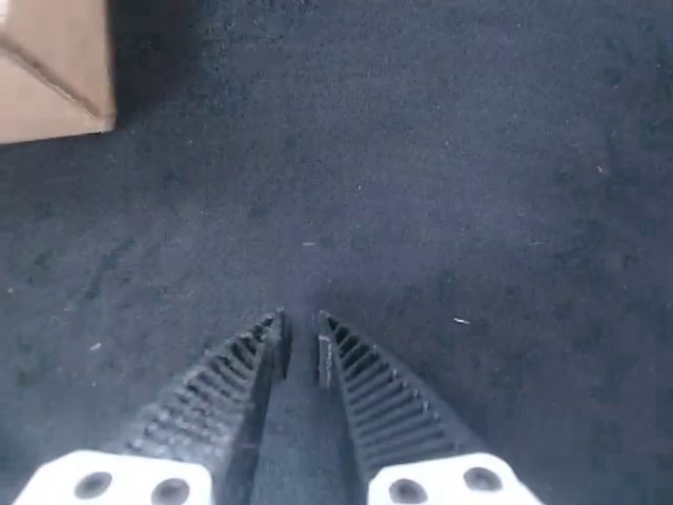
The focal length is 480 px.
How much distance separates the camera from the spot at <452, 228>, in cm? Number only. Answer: 15.3
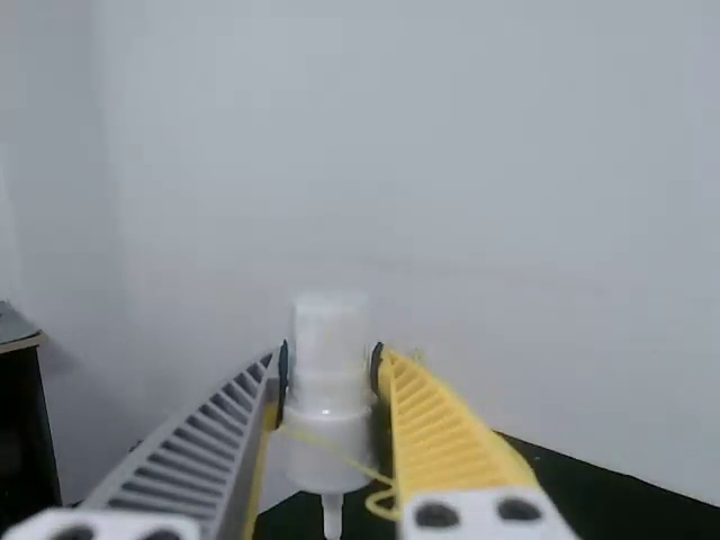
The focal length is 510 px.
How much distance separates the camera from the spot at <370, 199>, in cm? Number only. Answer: 52.5
